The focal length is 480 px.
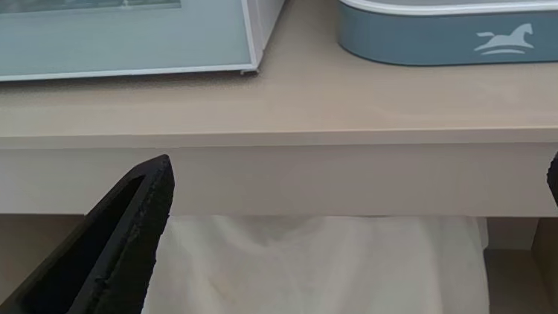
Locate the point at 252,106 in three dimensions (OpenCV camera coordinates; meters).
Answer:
(-0.023, -0.048, 0.471)

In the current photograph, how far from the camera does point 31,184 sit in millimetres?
518

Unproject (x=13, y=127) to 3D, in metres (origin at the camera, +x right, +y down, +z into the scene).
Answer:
(-0.252, -0.027, 0.494)

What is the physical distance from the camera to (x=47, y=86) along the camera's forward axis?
55.6cm

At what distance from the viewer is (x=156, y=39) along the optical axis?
502mm

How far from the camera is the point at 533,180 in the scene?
415mm

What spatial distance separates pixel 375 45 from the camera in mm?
510

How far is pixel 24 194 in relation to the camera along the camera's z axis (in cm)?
53.0

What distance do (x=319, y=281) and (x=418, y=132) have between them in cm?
31.4

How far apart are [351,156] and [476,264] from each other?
13.22 inches

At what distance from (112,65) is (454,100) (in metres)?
0.344

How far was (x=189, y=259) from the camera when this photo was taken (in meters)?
0.695

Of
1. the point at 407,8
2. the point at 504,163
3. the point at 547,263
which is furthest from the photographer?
the point at 547,263

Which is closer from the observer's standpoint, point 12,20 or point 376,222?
point 12,20

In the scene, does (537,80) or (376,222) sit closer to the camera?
(537,80)

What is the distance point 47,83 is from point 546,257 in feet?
2.644

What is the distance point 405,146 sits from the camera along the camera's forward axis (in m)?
0.415

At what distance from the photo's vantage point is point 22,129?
486 millimetres

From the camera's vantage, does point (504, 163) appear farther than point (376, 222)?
No

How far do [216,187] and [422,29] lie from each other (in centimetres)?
25.5

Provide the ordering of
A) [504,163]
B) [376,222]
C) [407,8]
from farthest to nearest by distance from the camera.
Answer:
[376,222]
[407,8]
[504,163]

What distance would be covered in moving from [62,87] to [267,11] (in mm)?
236

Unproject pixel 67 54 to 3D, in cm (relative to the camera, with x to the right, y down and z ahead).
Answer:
(-21.3, -10.3, 52.4)
